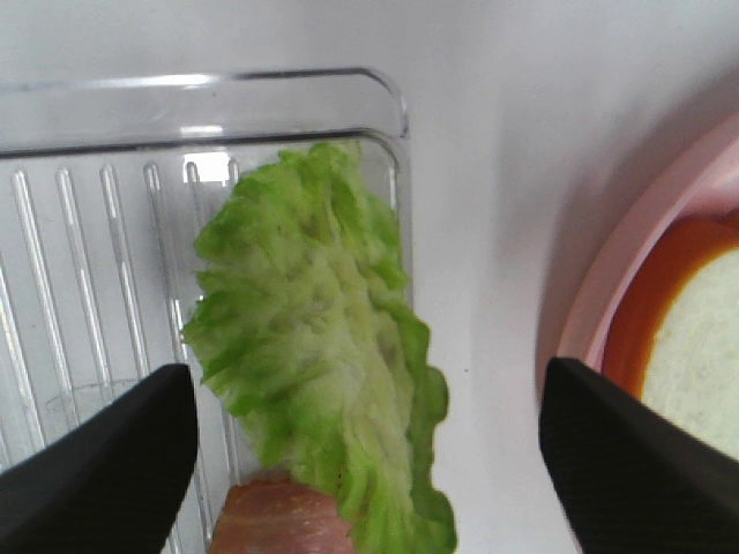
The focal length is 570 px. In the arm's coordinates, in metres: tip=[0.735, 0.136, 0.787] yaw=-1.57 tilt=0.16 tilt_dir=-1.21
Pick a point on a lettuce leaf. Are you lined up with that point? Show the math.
Lettuce leaf: pixel (311, 335)
Going straight down, the gripper lands at: (354, 358)
Error right in the picture ~ -0.009 m
Error up in the picture ~ -0.004 m
Picture right, in the arm's axes = (cos(yaw), sin(yaw)) = (cos(-1.57), sin(-1.57)) = (0.001, -1.000)
Picture up, in the arm's axes = (-sin(yaw), cos(yaw)) = (1.000, 0.001)
Move = error right * picture right + error up * picture up = -0.009 * (0.001, -1.000) + (-0.004) * (1.000, 0.001) = (-0.004, 0.009) m
Goal = tip + move = (0.735, 0.136) + (-0.004, 0.009) = (0.731, 0.145) m
Length of the move = sqrt((-0.004)**2 + 0.009**2) = 0.010 m
Lined up (within 0.02 m)? 0.010 < 0.02, so yes
